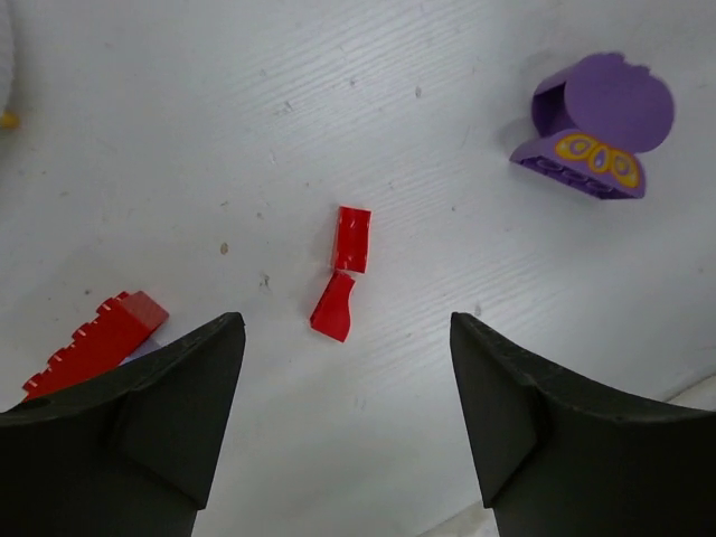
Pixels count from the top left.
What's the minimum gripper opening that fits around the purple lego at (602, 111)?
Maybe 67 millimetres.
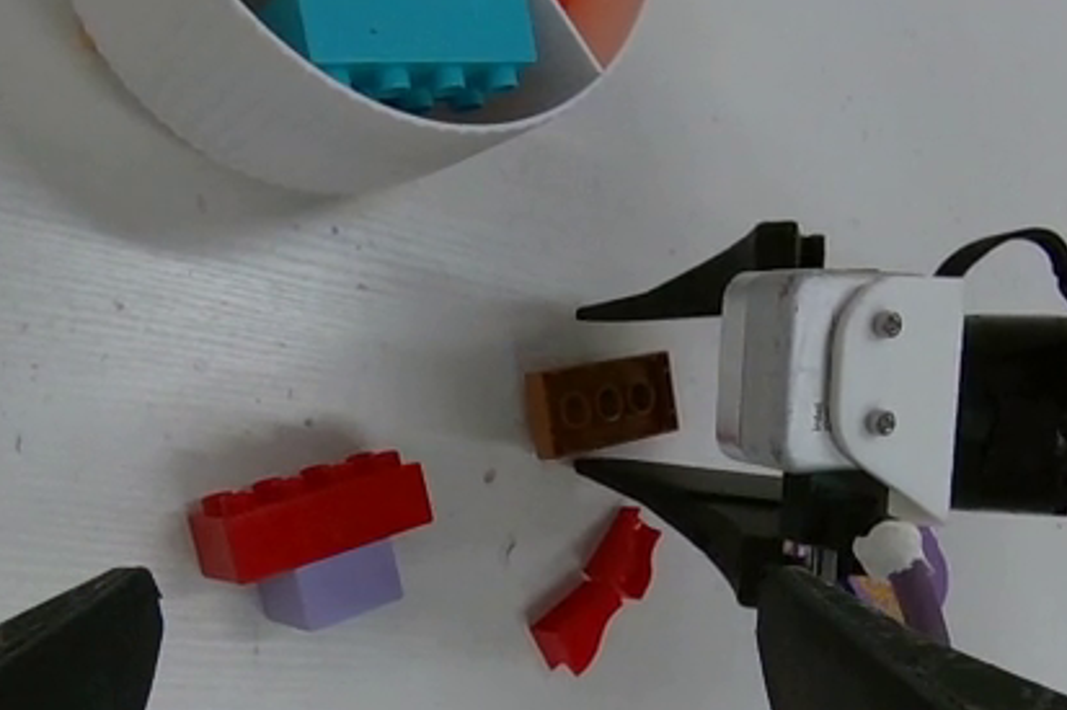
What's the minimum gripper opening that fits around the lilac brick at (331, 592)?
Maybe 18 millimetres.
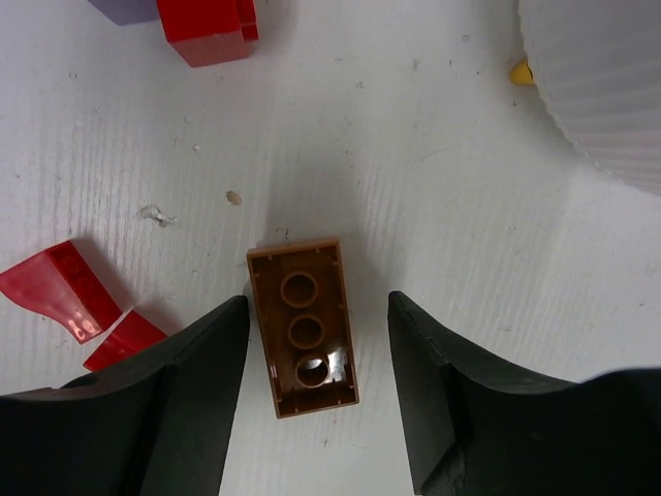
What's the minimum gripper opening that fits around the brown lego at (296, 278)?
Maybe 31 millimetres.
